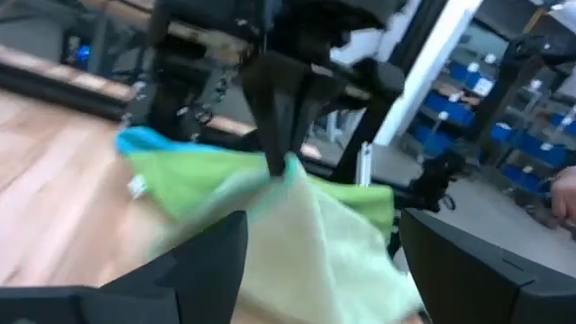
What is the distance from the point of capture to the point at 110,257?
296 millimetres

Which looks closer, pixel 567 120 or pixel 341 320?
pixel 341 320

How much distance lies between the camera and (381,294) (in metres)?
0.392

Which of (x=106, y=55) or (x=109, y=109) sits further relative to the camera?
(x=106, y=55)

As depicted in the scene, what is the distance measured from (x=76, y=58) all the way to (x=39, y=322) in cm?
259.7

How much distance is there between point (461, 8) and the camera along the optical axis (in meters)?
4.188

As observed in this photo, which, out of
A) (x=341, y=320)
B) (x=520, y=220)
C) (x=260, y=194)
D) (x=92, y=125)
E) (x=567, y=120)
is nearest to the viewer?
(x=260, y=194)

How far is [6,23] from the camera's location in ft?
9.343

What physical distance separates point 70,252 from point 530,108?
6.147 metres

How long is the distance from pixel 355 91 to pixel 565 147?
574.6cm

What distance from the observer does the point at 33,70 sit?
0.550m

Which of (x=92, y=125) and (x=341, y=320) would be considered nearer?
(x=341, y=320)

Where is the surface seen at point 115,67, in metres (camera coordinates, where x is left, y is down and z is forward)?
(1.132, -0.616, 2.116)

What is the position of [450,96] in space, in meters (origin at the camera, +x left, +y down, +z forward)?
(-2.220, -0.891, 4.328)

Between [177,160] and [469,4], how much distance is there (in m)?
4.959

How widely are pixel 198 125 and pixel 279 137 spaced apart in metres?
0.385

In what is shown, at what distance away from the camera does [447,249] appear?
7.7 cm

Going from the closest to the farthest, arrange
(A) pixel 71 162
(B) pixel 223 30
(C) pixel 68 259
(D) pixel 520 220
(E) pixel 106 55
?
(B) pixel 223 30 → (C) pixel 68 259 → (A) pixel 71 162 → (E) pixel 106 55 → (D) pixel 520 220

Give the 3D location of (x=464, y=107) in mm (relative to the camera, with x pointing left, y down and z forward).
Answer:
(-2358, -727, 4230)

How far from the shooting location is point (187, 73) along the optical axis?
50.4 centimetres

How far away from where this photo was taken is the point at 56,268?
0.267 meters

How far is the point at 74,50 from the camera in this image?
213.3 cm

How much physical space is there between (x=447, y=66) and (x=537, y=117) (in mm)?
1711
